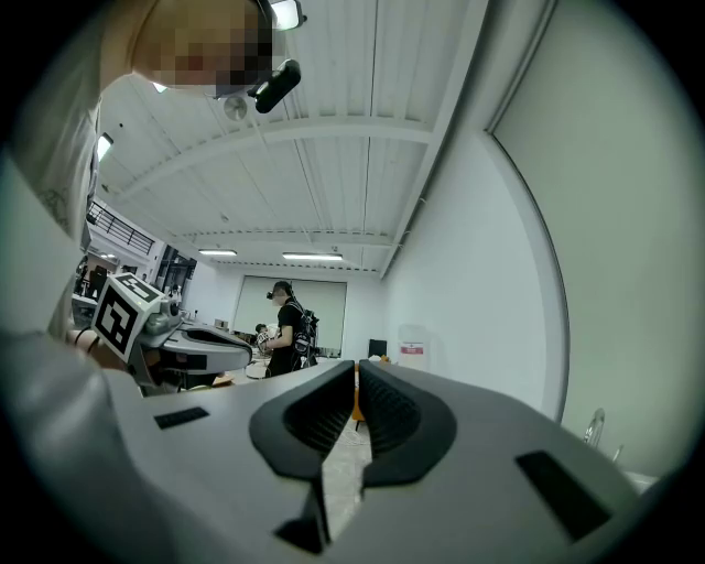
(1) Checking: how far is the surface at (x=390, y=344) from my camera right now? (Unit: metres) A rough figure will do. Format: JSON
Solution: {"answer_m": 3.38}
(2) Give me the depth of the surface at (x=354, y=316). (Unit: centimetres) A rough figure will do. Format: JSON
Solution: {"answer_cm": 469}
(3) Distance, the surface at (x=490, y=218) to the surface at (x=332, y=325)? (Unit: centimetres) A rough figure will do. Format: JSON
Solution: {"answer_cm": 453}
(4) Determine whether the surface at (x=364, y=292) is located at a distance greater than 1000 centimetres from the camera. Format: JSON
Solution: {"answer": false}
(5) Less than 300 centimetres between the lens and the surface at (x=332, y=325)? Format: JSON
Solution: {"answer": false}
